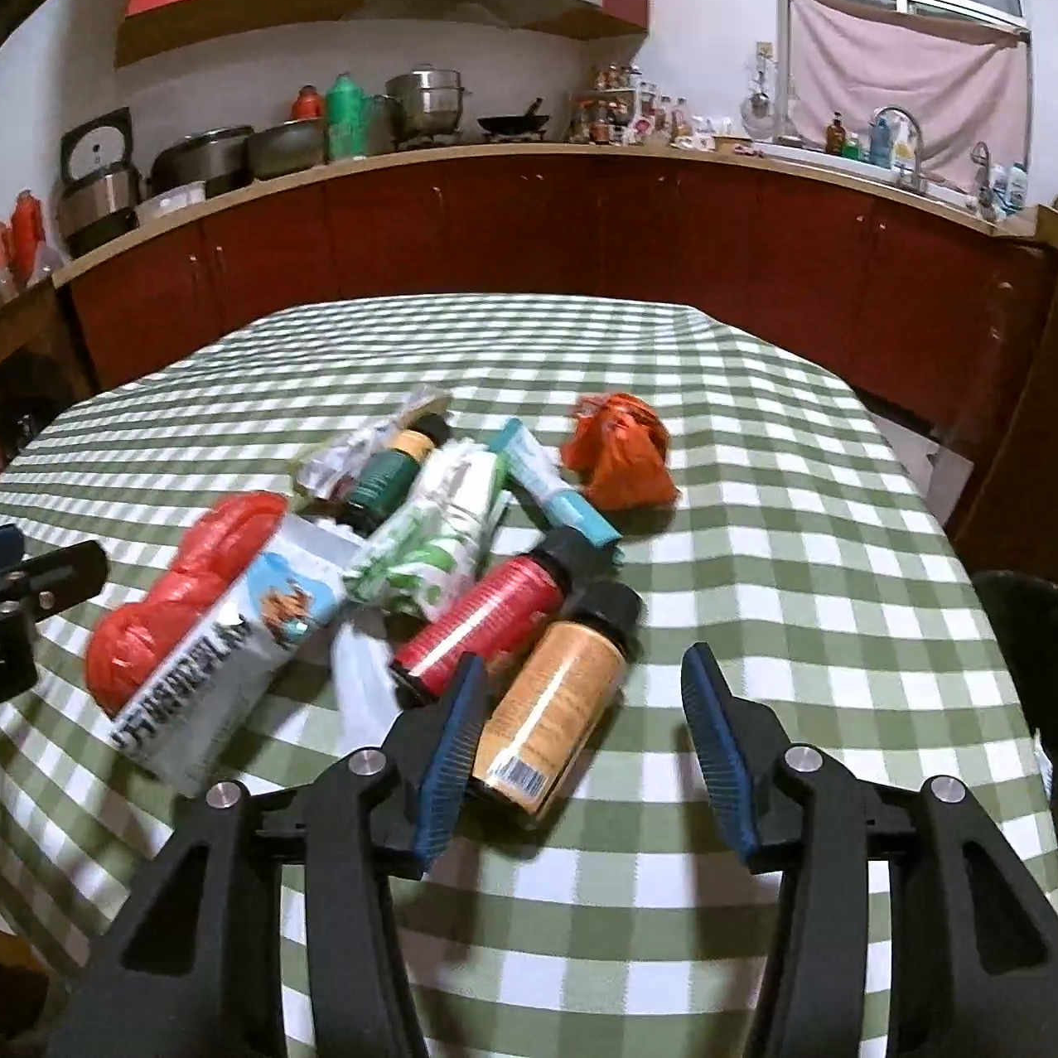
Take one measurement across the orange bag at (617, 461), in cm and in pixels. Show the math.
True size ≈ 4.2 cm
Edges: (609, 395), (623, 509)
Size in the image = √((623 - 609)² + (509 - 395)²) = 115 px
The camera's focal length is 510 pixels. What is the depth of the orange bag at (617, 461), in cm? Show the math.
Distance = focal length · true size / size in the image = 510 · 4.2 / 115 = 18.6 cm
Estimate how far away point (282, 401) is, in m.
0.291
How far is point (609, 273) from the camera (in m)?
1.868
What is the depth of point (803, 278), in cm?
140.5
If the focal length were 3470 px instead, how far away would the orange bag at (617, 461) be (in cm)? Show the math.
Distance = focal length · true size / size in the image = 3470 · 4.2 / 115 = 126.7 cm
